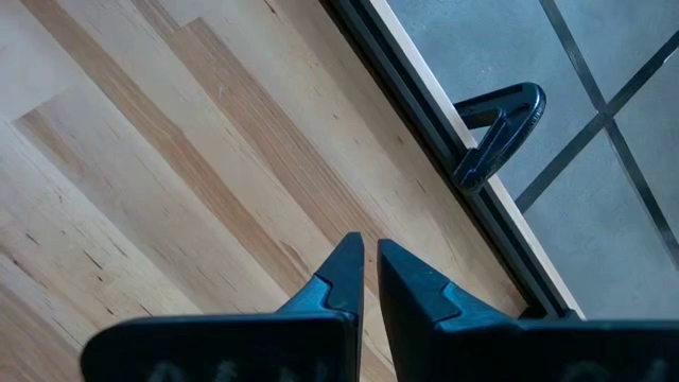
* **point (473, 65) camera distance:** 1.303 m.
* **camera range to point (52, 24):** 0.181 m.
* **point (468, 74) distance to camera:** 1.295 m.
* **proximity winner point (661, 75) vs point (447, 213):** Point (447, 213).
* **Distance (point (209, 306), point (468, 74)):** 1.318 m.
